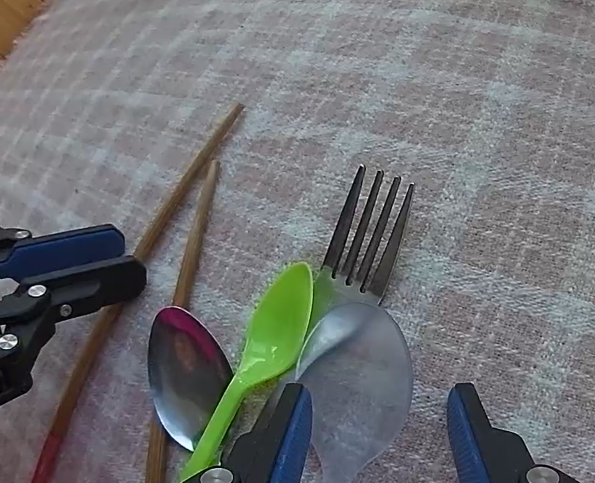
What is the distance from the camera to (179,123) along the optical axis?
8.43 inches

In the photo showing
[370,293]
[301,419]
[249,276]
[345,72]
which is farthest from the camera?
[345,72]

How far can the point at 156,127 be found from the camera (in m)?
0.221

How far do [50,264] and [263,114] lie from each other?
11.4cm

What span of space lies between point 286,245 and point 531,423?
0.337 ft

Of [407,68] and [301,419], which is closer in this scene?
[301,419]

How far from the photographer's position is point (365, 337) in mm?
135

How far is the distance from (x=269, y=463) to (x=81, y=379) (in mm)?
135

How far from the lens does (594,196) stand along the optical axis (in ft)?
0.401

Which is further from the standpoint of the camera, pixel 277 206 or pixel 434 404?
pixel 277 206

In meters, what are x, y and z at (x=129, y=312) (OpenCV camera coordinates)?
(-0.074, 0.029, 0.179)

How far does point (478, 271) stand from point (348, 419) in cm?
6.2

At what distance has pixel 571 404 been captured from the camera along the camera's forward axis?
10.2 cm

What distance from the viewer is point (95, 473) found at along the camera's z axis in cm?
15.7

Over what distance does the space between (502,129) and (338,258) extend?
0.253 feet

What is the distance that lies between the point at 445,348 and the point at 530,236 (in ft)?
0.151

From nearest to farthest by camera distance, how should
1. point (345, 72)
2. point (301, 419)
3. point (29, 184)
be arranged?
1. point (301, 419)
2. point (345, 72)
3. point (29, 184)

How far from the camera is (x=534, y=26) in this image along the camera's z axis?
0.523ft

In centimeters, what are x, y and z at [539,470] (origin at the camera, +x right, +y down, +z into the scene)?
(4.5, 4.4, 6.6)

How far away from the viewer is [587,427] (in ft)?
0.319

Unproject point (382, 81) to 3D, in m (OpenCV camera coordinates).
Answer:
(0.034, -0.068, 0.175)

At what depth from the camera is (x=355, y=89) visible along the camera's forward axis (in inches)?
7.02

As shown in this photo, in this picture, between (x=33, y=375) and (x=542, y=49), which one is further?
(x=33, y=375)
